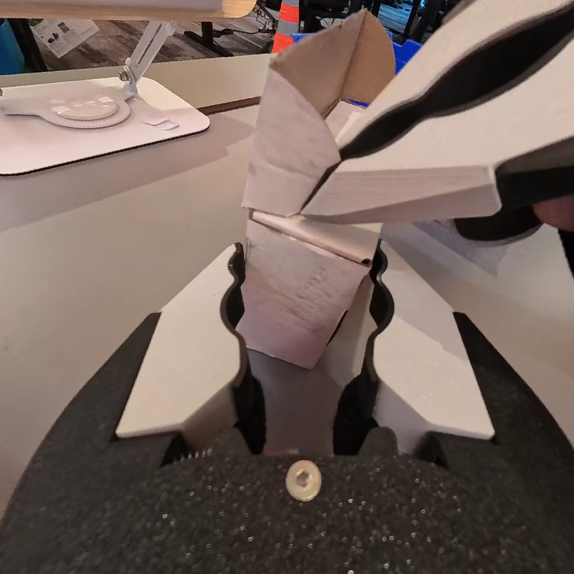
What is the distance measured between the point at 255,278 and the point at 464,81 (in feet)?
0.342

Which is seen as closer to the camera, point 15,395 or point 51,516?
point 51,516

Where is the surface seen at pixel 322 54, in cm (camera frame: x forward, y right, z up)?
(11.9, 1.5, 9.8)

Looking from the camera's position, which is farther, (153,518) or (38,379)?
(38,379)

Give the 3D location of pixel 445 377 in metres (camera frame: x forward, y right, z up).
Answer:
(0.070, 0.039, -0.022)

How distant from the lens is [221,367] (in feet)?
0.250

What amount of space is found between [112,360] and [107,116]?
354 mm

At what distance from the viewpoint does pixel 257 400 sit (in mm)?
175

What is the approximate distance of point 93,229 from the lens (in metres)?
0.240

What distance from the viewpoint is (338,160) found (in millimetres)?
92

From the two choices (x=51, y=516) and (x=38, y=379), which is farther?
(x=38, y=379)

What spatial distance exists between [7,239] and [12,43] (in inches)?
81.24

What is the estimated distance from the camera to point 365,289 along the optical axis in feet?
0.782

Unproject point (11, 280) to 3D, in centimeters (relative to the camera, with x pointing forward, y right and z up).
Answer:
(20.5, -17.7, 0.5)

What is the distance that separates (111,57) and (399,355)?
2.757 m

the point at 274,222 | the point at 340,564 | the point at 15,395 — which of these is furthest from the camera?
the point at 15,395

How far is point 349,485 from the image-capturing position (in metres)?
0.050

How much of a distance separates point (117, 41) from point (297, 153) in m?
3.043

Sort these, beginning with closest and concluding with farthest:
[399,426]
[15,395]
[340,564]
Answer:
[340,564]
[399,426]
[15,395]

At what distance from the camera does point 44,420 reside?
0.159 m

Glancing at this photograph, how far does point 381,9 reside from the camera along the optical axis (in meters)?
4.150

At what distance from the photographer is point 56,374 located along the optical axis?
0.568ft

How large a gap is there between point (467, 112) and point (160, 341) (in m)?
0.098
